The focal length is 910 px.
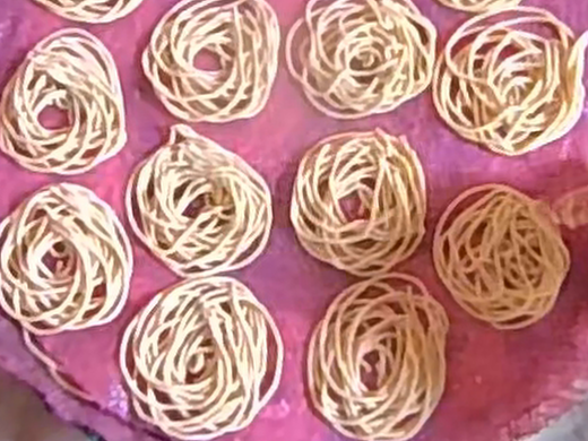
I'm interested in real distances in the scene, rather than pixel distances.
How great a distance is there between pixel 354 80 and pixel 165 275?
13.8 centimetres

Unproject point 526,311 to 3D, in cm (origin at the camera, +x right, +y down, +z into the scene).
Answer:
(10.7, 4.2, 43.1)

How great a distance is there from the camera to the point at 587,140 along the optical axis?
1.527 ft

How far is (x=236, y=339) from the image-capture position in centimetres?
42.3

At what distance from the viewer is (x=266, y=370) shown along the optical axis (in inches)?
16.59

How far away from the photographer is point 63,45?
45.8 centimetres

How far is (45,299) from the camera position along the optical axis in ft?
1.388

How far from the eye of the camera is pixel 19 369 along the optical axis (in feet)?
1.364

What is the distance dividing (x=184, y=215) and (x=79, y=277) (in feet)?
0.193

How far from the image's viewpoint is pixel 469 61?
47.1 centimetres

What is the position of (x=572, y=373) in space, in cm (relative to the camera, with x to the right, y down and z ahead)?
(12.7, 7.0, 43.0)

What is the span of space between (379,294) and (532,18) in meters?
0.168

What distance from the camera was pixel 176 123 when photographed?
1.492ft

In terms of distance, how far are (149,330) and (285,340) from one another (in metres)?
0.063

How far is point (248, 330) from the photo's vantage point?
42.6cm

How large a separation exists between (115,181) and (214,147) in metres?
0.051

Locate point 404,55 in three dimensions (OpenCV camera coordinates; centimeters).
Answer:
(5.6, -8.5, 47.0)

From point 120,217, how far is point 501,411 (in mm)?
199
